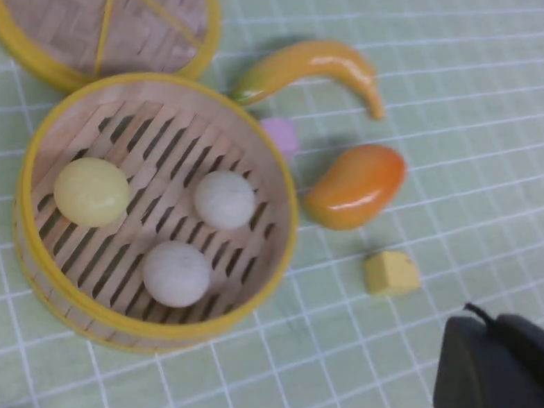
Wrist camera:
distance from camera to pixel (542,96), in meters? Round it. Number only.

0.90

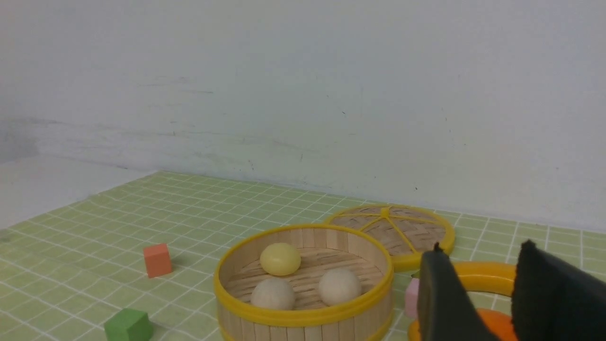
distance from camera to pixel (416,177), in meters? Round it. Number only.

0.81

